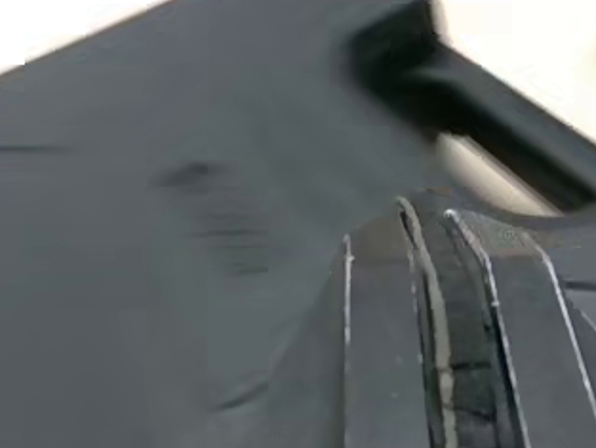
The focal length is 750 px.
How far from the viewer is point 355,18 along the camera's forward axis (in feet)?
0.704

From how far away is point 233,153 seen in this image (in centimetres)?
18.4

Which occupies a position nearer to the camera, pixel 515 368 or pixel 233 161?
pixel 515 368

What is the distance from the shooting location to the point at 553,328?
0.064 meters

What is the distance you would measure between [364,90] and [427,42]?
0.035 m

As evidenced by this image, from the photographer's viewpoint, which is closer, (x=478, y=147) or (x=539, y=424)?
(x=539, y=424)

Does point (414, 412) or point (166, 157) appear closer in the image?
point (414, 412)

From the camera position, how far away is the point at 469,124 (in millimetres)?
216

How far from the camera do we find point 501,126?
0.673 ft

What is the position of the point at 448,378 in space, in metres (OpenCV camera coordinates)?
(0.012, 0.013, 0.061)

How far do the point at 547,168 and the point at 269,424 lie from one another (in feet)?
0.502

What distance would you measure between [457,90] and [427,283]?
0.504 feet

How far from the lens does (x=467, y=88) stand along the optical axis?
212 millimetres

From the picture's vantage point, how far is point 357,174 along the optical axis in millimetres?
171

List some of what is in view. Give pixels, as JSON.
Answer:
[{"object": "lid", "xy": [122, 298]}]

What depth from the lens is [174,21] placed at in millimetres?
231

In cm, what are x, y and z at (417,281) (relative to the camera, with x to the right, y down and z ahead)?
(1.1, 0.5, 7.0)

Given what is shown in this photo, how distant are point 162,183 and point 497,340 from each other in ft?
0.422
